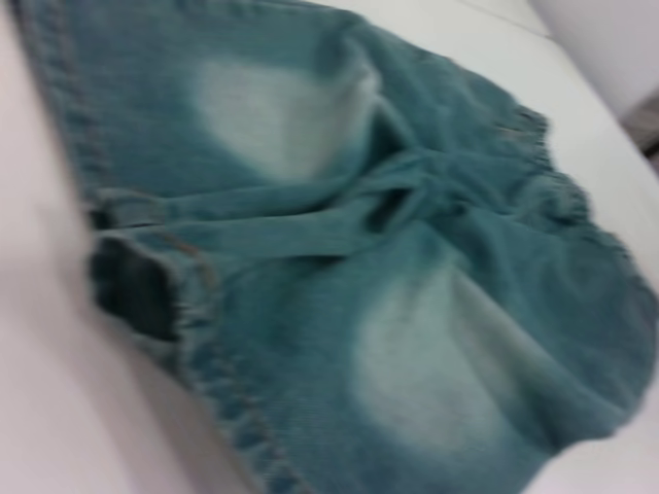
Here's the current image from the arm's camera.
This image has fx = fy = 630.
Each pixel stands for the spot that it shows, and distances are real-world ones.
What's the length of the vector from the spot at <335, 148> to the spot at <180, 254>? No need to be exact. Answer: 159 millimetres
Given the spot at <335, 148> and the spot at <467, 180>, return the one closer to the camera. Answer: The spot at <335, 148>
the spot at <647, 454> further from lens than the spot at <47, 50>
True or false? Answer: True
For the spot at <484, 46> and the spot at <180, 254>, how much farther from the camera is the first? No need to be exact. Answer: 469 millimetres
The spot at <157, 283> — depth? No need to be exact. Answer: 226 millimetres
